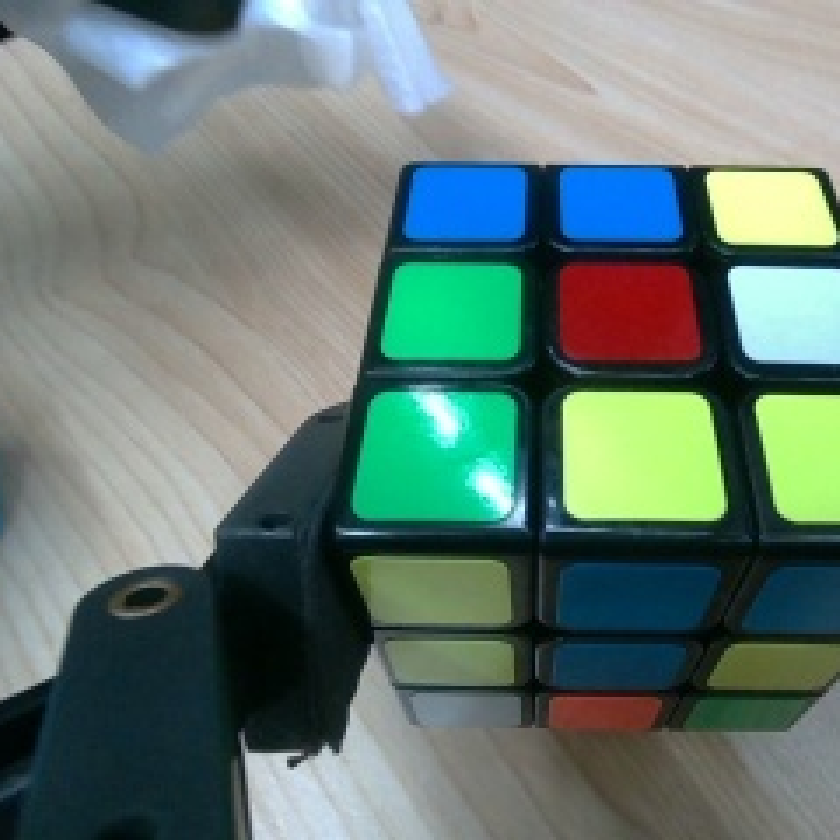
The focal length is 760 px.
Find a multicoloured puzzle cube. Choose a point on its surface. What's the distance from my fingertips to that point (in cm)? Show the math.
Where the fingertips would meet: pixel (591, 463), depth ≈ 11.2 cm
Multicoloured puzzle cube: pixel (642, 530), depth ≈ 6.2 cm
Forward = object depth - fingertip depth = 6.2 - 11.2 = -5.0 cm
Right of the fingertips ≈ 0.0 cm
Down from the fingertips ≈ 0.2 cm
Total distance = √(forward² + right² + down²) = √((-5.0)² + 0.0² + 0.2²) = 5.0 cm
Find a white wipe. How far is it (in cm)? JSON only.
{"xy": [152, 75], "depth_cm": 15.8}
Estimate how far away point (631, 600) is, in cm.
6.8
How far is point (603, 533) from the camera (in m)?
0.061
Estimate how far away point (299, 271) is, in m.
0.226
